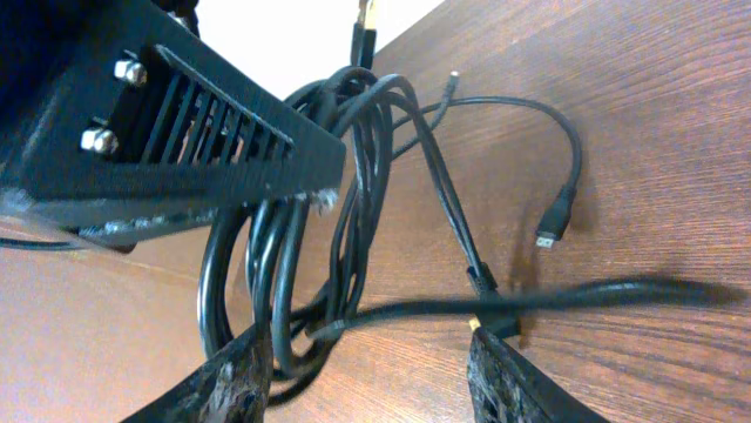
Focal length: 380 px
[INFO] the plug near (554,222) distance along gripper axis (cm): 15.0
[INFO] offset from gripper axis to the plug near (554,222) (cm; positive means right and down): (11.7, 3.9)
